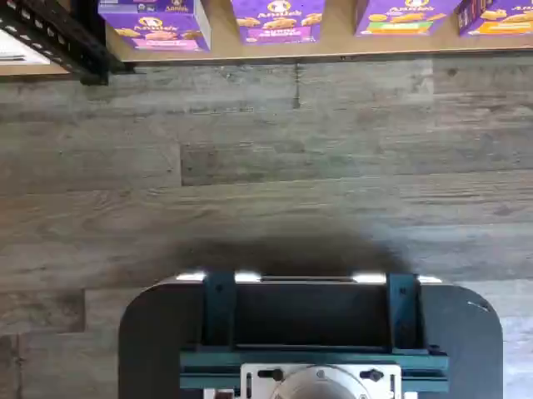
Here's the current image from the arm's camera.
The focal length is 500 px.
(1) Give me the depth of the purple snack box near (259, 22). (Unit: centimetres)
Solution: ~81.1cm.
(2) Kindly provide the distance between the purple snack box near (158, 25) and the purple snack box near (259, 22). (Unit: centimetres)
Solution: ~15.9cm.
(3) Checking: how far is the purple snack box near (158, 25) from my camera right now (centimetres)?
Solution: ~77.0cm.
